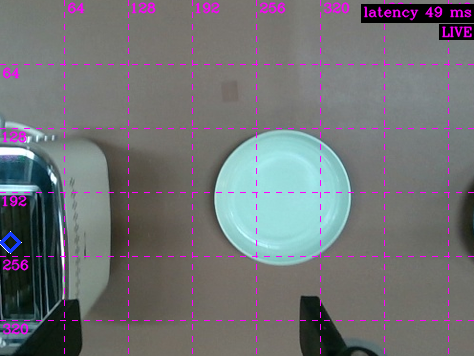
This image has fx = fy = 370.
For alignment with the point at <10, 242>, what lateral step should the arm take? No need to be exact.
About 22 cm left, I think.

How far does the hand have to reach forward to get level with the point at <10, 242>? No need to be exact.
24 cm from the fingertips.

